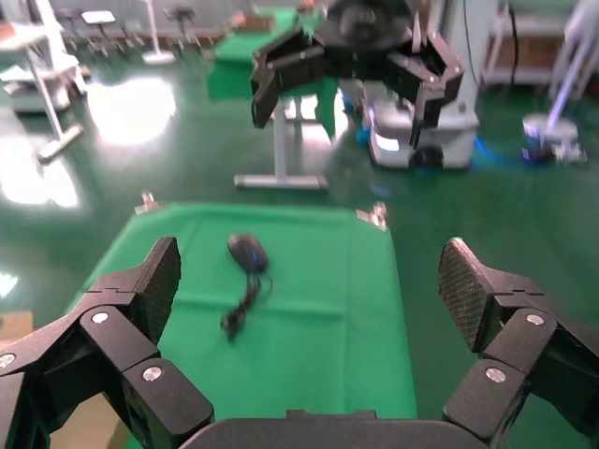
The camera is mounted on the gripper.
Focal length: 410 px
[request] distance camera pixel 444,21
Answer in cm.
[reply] Roughly 223 cm.
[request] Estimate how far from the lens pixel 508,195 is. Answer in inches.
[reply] That's 90 in.
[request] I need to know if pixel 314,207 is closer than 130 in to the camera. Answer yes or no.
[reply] Yes.
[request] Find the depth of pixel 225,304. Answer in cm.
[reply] It's about 72 cm away.
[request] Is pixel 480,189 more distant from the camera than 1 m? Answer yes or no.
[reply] Yes.
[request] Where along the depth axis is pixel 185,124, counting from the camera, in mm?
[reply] The camera is 3067 mm from pixel 185,124.
